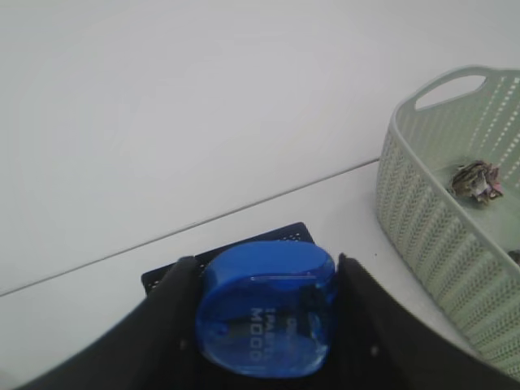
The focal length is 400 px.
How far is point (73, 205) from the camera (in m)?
0.304
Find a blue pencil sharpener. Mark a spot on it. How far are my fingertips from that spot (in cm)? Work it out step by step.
Where the fingertips would meet: at (268, 286), depth ≈ 12.0 cm
Blue pencil sharpener: at (266, 306), depth ≈ 10.1 cm
Forward = object depth - fingertip depth = 10.1 - 12.0 = -1.9 cm
Right of the fingertips ≈ -0.1 cm
Down from the fingertips ≈ 0.0 cm
Distance = √(forward² + right² + down²) = √((-1.9)² + (-0.1)² + 0.0²) = 1.9 cm
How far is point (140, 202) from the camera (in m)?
0.309
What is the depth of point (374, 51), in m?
0.466
